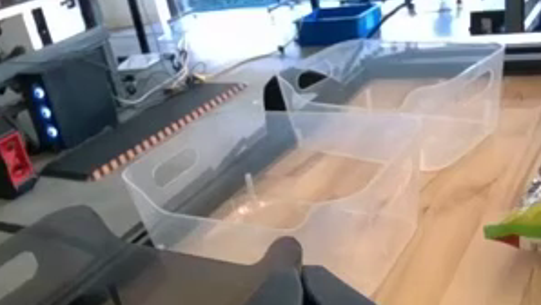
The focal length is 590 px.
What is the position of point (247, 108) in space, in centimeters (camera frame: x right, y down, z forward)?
(-2.3, -4.2, 57.4)

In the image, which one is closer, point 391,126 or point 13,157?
point 391,126

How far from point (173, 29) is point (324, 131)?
10.381 feet

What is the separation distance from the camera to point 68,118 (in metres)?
2.986

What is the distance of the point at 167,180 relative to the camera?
1.591 feet

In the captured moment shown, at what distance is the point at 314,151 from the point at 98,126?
8.856 ft

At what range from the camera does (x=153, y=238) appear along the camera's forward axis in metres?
0.447

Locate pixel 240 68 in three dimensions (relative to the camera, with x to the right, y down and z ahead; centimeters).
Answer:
(-18.2, -49.2, 349.6)

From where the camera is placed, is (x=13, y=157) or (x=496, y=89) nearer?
(x=496, y=89)

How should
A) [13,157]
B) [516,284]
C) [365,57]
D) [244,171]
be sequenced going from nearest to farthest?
[516,284] < [244,171] < [365,57] < [13,157]

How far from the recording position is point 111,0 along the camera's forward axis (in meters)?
3.485

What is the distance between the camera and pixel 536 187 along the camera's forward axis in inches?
15.87

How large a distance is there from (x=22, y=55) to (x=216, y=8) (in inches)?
59.51

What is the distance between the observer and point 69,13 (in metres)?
3.273

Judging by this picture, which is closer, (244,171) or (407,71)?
(244,171)

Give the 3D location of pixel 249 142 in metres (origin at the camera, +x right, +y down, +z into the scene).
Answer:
(-0.021, -0.009, 0.577)

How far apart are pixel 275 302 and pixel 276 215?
0.437 meters

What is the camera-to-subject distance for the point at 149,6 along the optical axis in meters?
3.582

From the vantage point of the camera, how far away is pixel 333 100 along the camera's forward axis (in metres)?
0.665

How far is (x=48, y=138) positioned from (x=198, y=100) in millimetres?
831

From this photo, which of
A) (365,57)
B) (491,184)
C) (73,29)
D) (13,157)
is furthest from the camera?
(73,29)

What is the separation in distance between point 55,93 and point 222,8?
1609 mm

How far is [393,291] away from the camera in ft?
1.278
